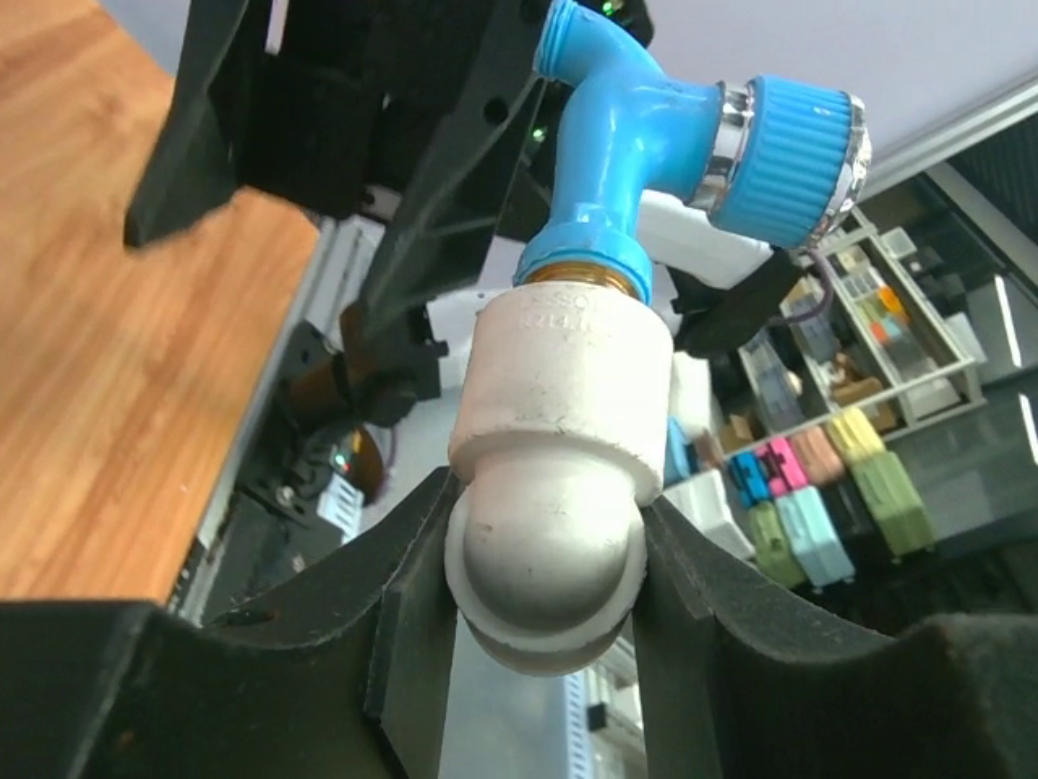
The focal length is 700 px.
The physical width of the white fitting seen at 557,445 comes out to 35 millimetres.
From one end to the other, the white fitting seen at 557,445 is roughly 64 millimetres.
